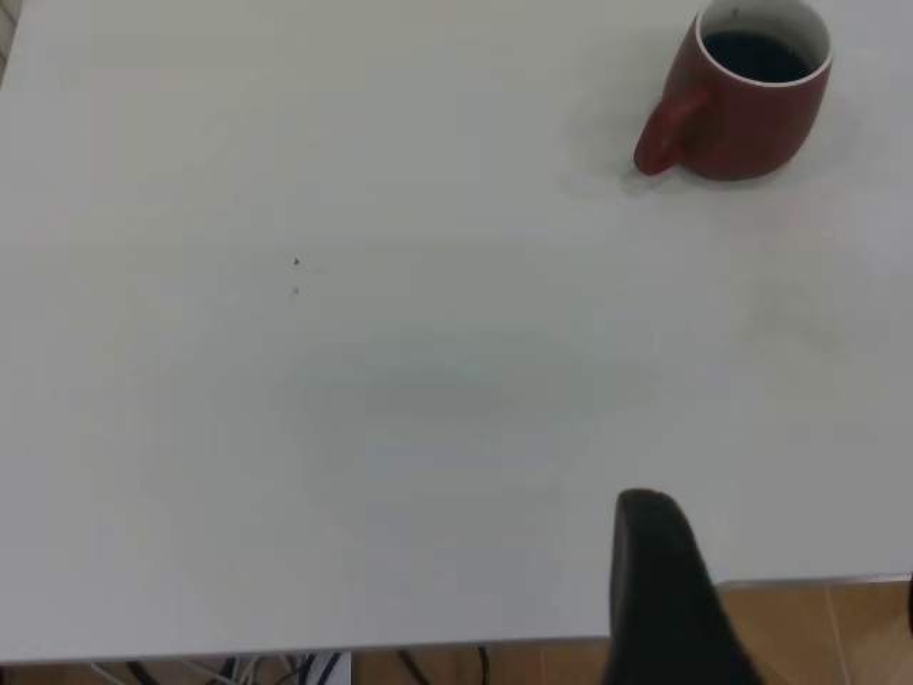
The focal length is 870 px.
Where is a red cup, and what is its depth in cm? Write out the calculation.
Location: (749, 93)
Edge pixels: (671, 64), (811, 126)
Apparent size = sqrt((811 - 671)**2 + (126 - 64)**2) = 153 px
Real size ~ 8.9 cm
Depth = focal length * real size / apparent size = 870 * 8.9 / 153 = 50.6 cm
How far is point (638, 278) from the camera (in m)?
0.533
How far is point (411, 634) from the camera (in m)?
0.453
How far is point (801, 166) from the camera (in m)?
0.561
